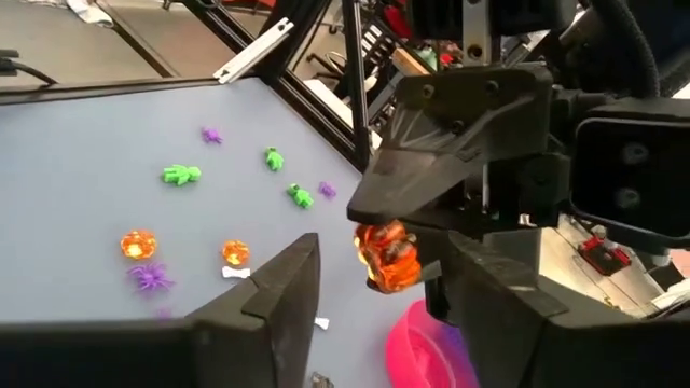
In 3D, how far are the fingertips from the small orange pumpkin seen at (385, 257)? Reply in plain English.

The distance from the fingertips to the small orange pumpkin seen at (385, 257) is 1.3 centimetres.

